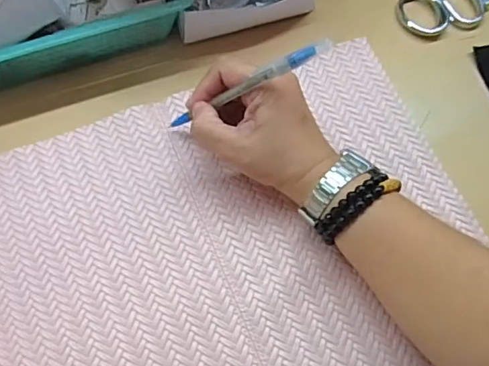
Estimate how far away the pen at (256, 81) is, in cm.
35.5
